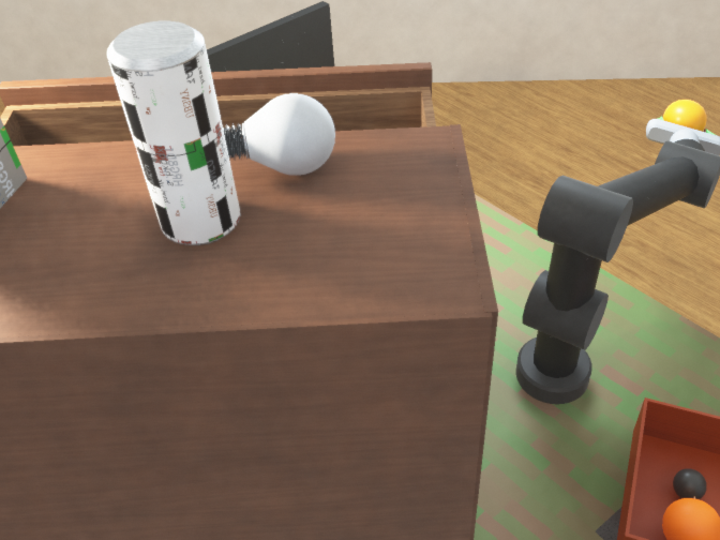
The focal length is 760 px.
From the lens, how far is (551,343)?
1.007 meters

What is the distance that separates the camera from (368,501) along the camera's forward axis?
59.1cm

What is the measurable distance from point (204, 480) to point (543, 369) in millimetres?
612

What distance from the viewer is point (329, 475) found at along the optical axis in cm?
56.2

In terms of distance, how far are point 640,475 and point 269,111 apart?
72.3 centimetres

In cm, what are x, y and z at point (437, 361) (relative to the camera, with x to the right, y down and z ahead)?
(4.9, 5.7, 47.3)

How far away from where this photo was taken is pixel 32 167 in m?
0.577

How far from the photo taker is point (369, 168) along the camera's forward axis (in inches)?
21.86

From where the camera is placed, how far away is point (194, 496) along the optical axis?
578 millimetres

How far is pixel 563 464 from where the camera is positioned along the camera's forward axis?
0.992 m

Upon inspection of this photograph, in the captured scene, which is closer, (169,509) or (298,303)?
(298,303)

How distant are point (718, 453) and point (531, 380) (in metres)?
0.259

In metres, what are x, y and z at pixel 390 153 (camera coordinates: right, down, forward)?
(0.023, -0.087, 0.567)

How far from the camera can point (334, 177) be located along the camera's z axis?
1.804 ft

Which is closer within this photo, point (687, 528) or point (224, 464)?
point (224, 464)

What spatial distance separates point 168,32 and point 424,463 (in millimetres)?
338
